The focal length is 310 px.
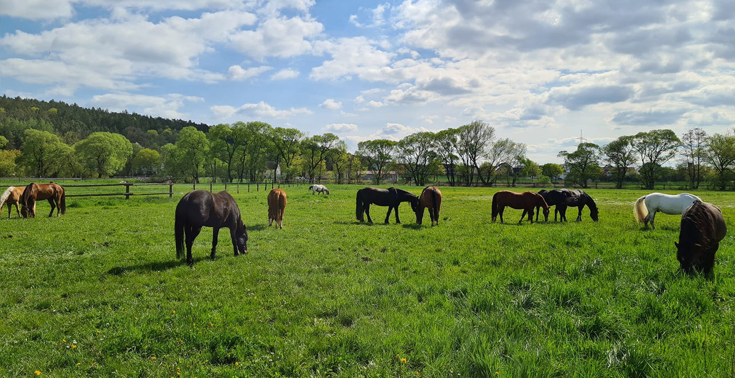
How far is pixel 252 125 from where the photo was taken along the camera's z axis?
6475cm

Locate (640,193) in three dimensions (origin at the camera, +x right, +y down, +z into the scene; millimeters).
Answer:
(37442, 668, 42469)

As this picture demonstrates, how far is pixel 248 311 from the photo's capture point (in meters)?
4.49

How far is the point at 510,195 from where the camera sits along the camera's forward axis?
1427 centimetres

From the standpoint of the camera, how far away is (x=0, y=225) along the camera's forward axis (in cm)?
1106

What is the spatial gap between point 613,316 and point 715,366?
44.0 inches

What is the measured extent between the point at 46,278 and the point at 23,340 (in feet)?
9.73

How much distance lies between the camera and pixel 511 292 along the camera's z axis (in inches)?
198

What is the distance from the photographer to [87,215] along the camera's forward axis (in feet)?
46.8

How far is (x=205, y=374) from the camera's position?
306 centimetres

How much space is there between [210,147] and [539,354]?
7318cm

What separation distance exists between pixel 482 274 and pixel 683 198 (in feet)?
39.7

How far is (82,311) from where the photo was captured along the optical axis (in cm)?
445

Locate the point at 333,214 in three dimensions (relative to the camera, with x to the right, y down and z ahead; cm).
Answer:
(-184, 137, 1667)

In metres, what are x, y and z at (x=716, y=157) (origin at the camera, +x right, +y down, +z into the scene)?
(63.33, -5.77, 56.16)

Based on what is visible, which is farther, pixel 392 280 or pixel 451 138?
pixel 451 138

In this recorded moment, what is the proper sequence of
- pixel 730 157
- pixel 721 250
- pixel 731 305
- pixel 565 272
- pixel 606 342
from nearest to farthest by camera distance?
pixel 606 342
pixel 731 305
pixel 565 272
pixel 721 250
pixel 730 157

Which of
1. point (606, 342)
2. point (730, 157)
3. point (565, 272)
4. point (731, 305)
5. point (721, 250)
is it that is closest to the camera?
point (606, 342)

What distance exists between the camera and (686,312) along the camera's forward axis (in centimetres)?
407

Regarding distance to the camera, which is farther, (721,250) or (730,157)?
(730,157)

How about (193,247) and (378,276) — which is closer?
(378,276)

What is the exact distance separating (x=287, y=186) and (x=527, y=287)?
153ft

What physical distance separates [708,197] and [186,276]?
1902 inches
